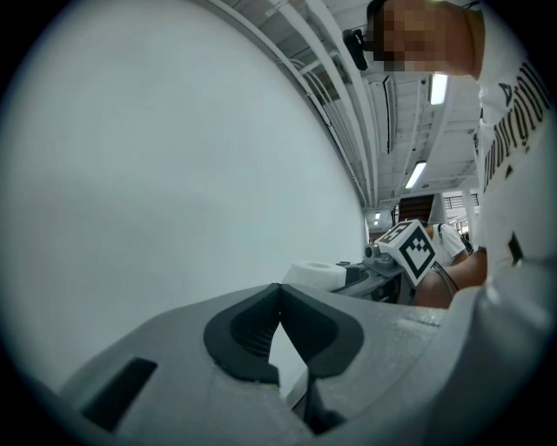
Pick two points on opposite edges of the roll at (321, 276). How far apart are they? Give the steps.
True span ≈ 7.8 cm
Edges: (287, 272), (345, 279)
Span in pixels = √((345 − 287)² + (279 − 272)²) = 58 px
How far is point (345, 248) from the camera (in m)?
1.395
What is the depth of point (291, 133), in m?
0.636
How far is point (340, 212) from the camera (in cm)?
129.3
